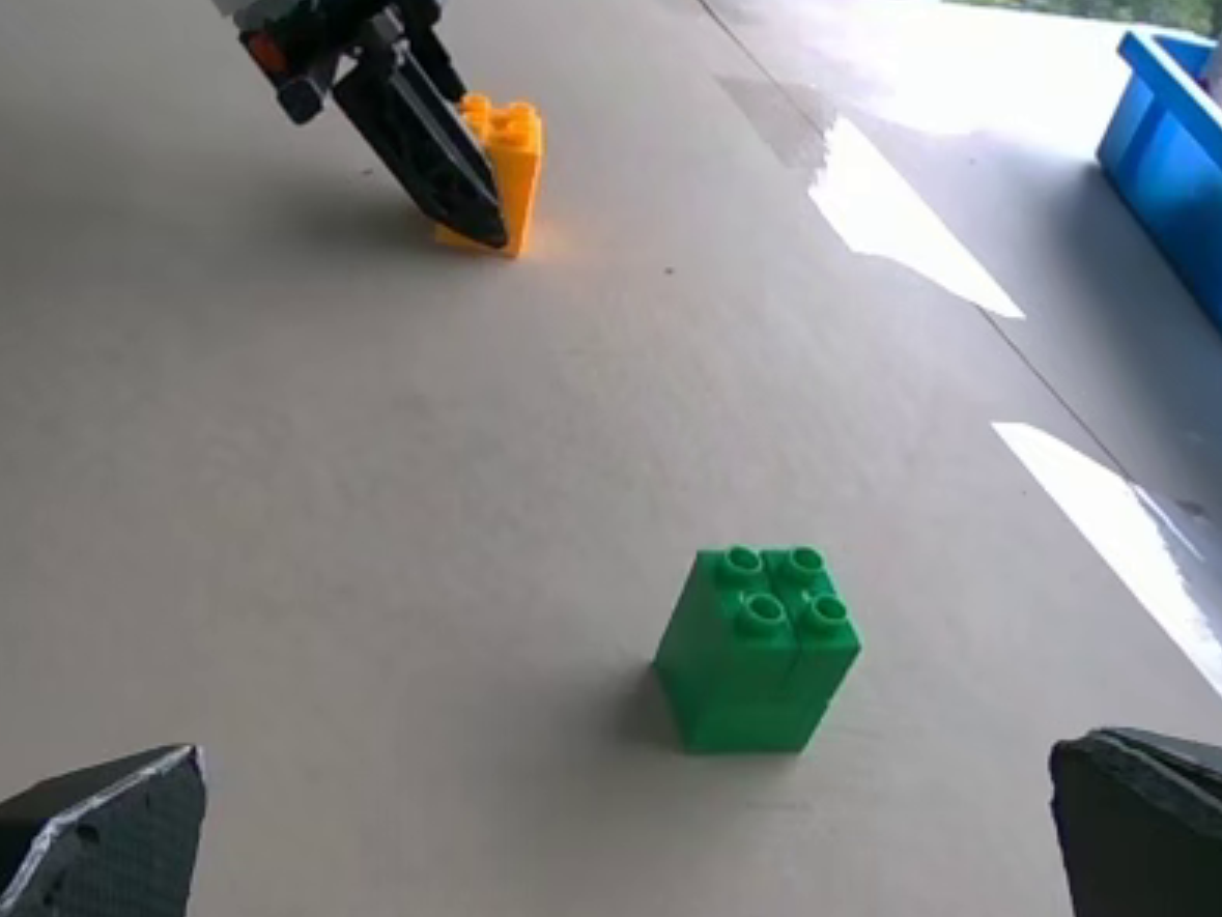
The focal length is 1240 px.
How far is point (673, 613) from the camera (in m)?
0.287
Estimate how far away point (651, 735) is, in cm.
28.4
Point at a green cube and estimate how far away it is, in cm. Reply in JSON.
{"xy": [757, 651], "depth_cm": 25.5}
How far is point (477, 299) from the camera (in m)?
0.390
